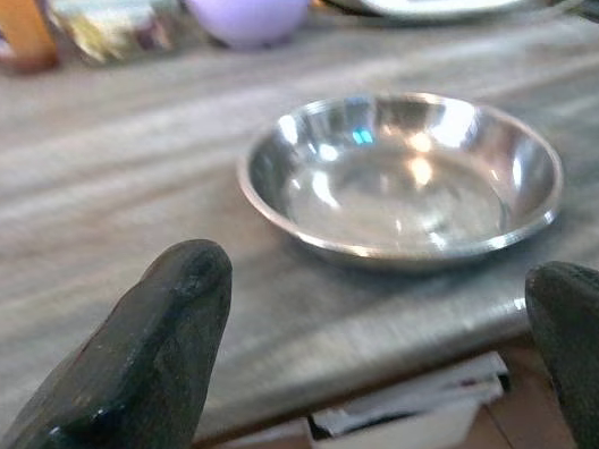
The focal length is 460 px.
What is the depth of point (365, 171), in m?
0.265
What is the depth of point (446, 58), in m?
0.422
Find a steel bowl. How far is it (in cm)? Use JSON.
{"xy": [410, 180], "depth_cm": 25.6}
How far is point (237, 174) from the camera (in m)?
0.271
